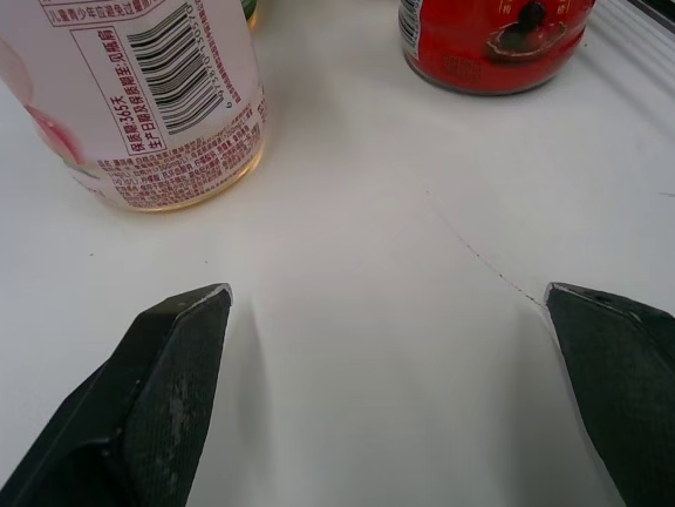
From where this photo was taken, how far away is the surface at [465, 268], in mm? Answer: That's 119 millimetres.
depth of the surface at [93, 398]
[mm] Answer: 61 millimetres, roughly.
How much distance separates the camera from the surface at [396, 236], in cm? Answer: It's roughly 12.6 centimetres from the lens.
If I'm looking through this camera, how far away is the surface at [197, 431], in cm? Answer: Somewhere near 7.8 centimetres.
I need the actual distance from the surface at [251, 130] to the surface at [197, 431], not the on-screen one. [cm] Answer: Close to 8.7 centimetres.
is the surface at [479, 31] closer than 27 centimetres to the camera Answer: yes
